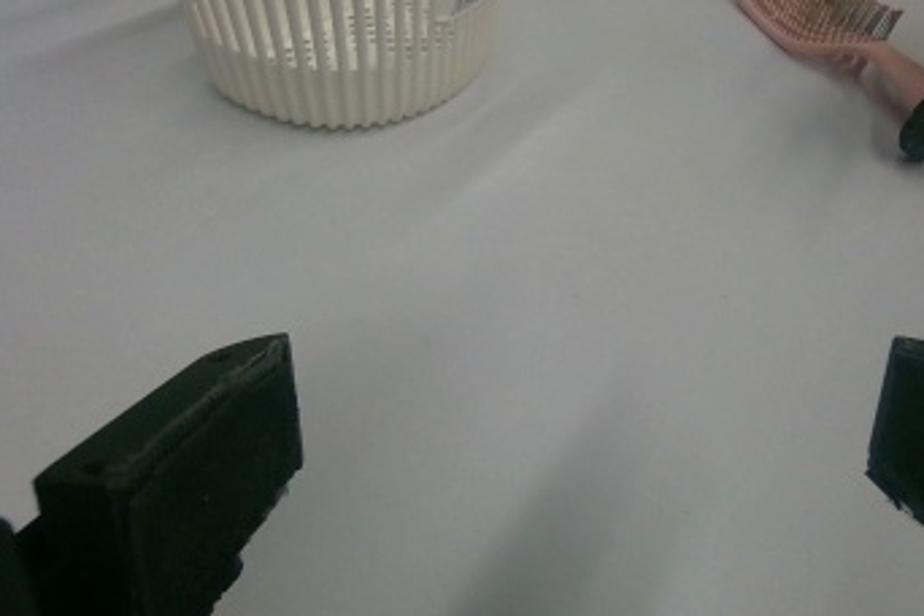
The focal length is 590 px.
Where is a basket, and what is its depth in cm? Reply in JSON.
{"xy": [339, 52], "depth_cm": 23.0}
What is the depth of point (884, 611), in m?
0.167
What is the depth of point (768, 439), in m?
0.198
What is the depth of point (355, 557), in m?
0.157
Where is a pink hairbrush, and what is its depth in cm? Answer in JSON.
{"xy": [909, 63], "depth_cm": 36.2}
